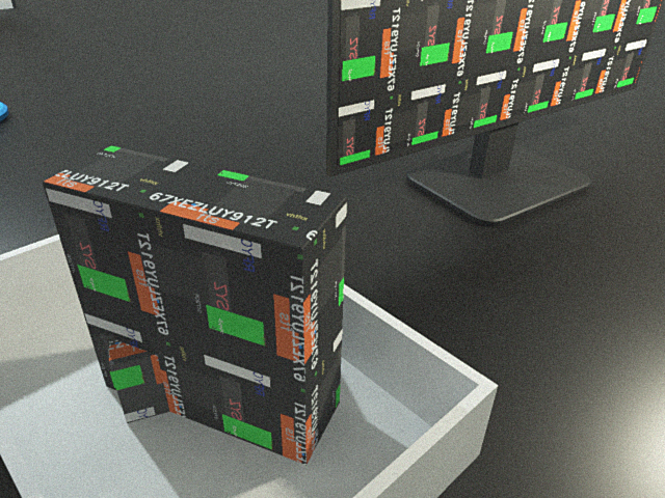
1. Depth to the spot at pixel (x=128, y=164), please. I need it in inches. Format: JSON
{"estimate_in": 14.6}
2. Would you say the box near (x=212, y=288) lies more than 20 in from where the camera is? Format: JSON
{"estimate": false}
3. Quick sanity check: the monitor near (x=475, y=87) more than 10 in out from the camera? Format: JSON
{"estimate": true}
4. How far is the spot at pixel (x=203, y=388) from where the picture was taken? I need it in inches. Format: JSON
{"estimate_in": 15.7}
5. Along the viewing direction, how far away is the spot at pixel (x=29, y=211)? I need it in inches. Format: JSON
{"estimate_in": 27.3}
